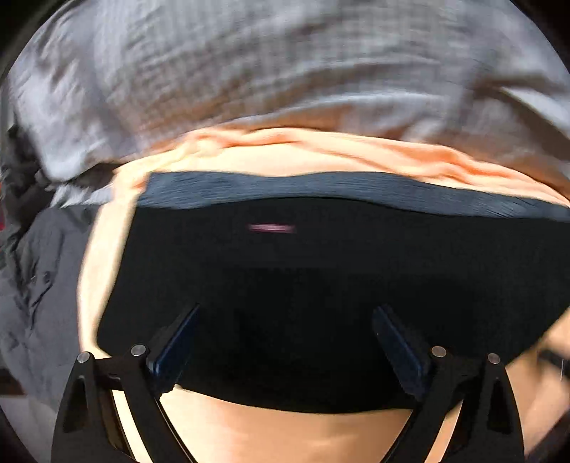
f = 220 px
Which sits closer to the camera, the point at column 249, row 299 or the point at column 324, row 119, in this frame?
point at column 249, row 299
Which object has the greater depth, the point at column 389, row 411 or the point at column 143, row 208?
point at column 143, row 208
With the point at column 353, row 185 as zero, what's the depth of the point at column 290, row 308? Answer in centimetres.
-3.3
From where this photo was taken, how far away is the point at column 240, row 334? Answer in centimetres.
13.9
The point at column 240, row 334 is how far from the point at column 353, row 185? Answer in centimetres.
14.8
